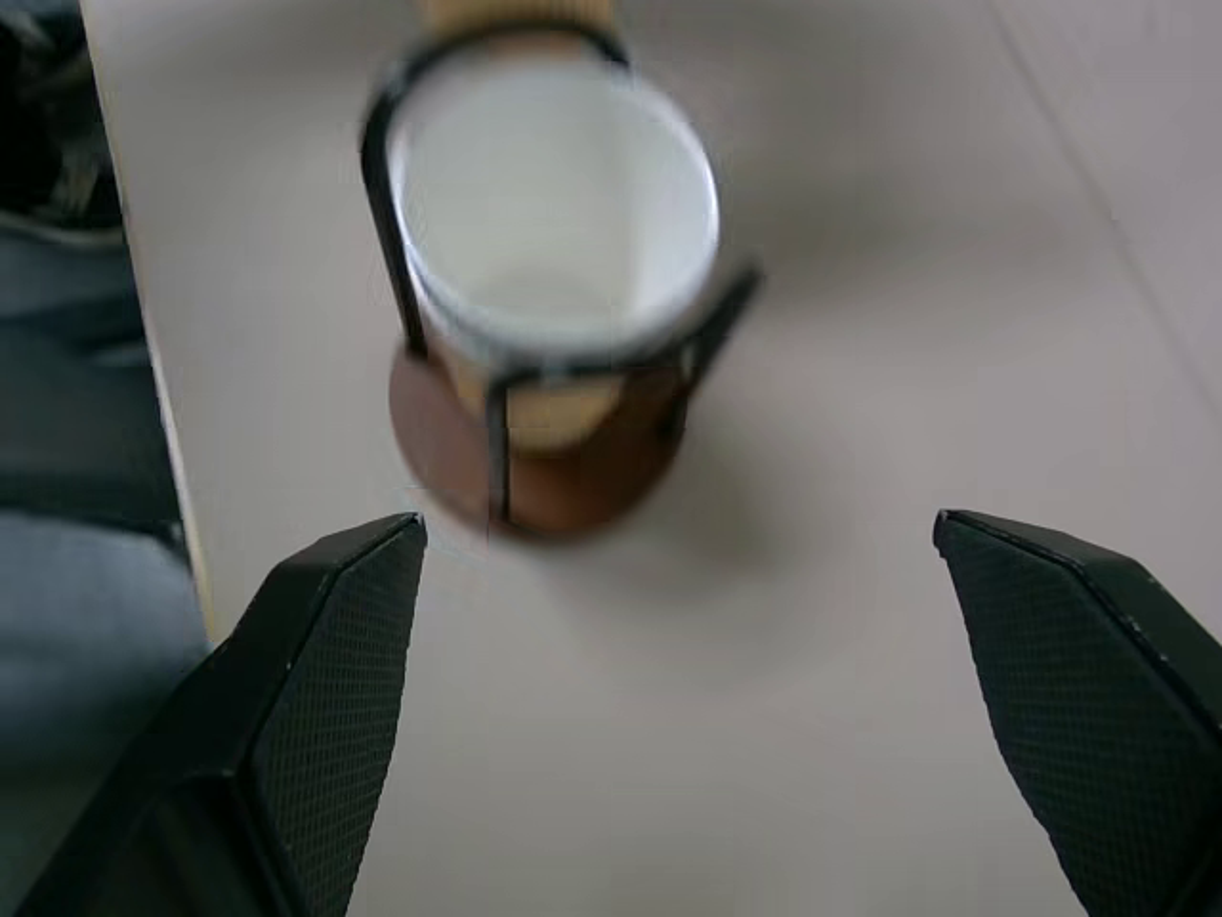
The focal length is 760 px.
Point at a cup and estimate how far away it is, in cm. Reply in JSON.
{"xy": [554, 186], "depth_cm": 20.2}
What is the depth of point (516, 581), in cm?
25.7
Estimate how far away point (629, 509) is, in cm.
26.9
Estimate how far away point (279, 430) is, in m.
0.26
